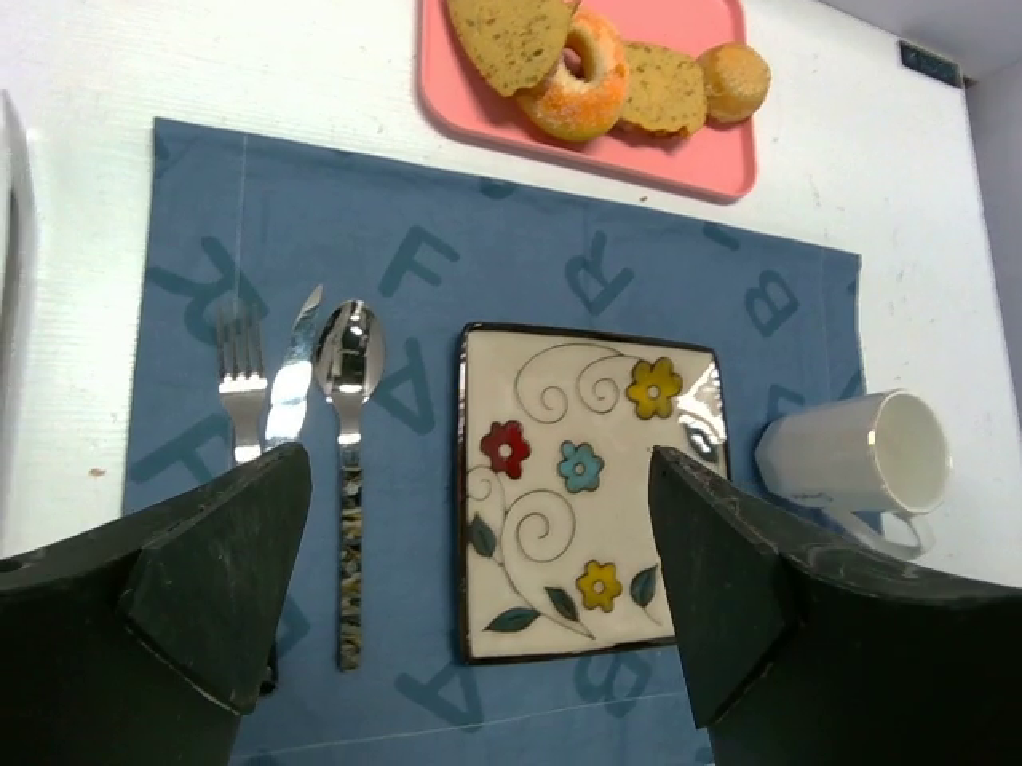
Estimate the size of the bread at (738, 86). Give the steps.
Physical span ≈ 6.3 cm
Endpoints: (729, 43), (745, 119)
Apparent span = √((745 − 729)² + (119 − 43)²) = 78 px
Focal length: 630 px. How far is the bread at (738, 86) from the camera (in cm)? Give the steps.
Depth = focal length × physical span / apparent span = 630 × 6.3 / 78 = 50.9 cm
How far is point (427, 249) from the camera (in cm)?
41.8
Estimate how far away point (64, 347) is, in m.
0.327
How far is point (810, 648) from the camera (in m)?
0.071
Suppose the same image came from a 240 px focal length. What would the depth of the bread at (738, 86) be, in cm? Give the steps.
Depth = focal length × physical span / apparent span = 240 × 6.3 / 78 = 19.4 cm
